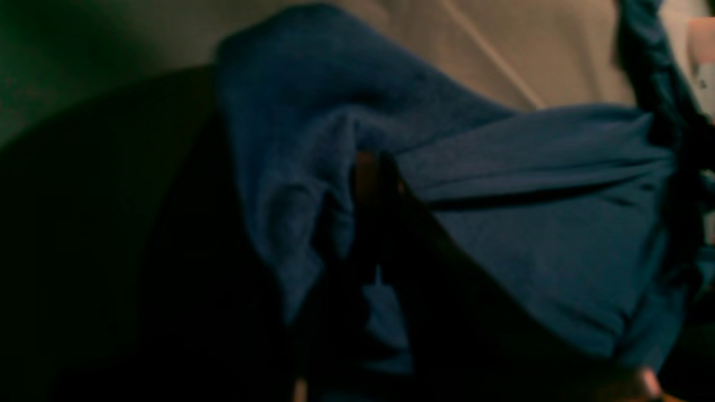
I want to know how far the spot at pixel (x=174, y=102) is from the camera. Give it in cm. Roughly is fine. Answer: 10
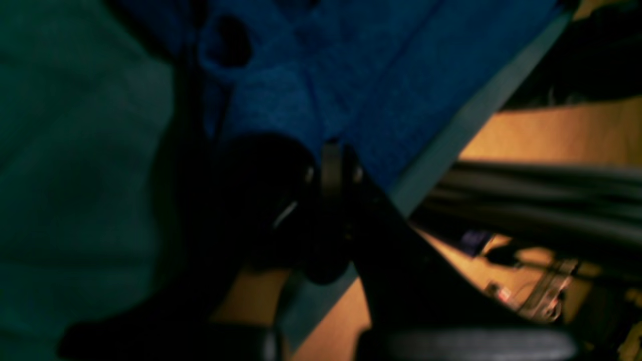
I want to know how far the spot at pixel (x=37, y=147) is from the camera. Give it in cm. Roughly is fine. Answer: 11
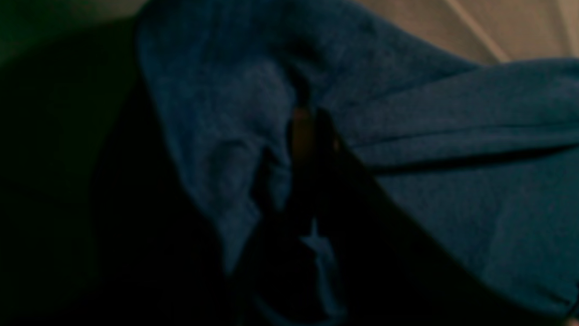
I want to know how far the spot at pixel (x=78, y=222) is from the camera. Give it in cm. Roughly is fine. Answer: 9
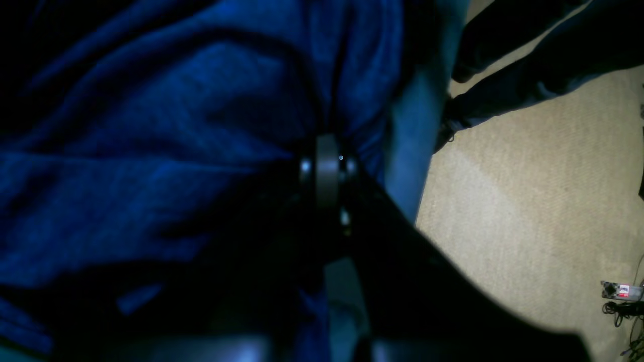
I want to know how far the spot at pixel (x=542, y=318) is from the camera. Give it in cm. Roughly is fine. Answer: 103
